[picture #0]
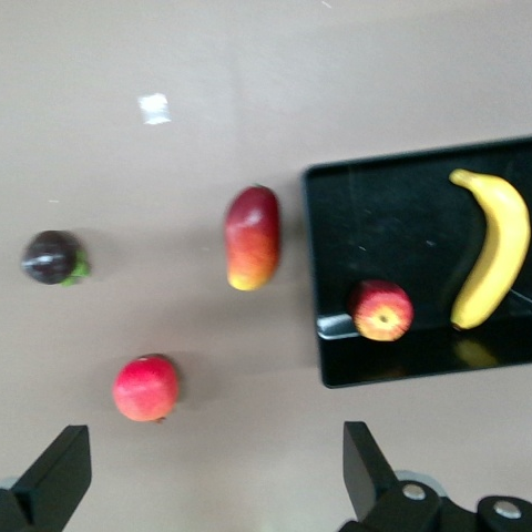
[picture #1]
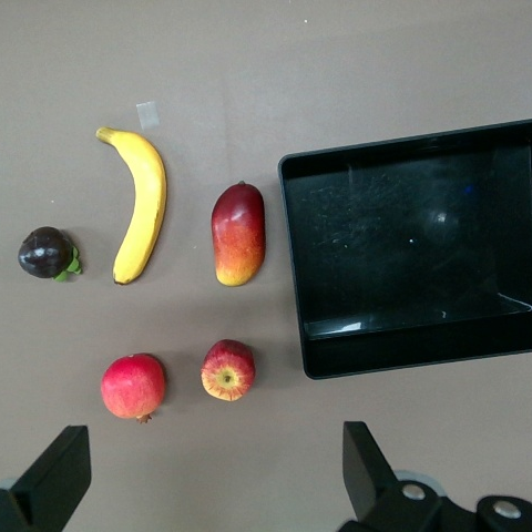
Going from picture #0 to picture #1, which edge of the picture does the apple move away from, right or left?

right

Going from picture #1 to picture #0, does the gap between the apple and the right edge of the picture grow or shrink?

shrink

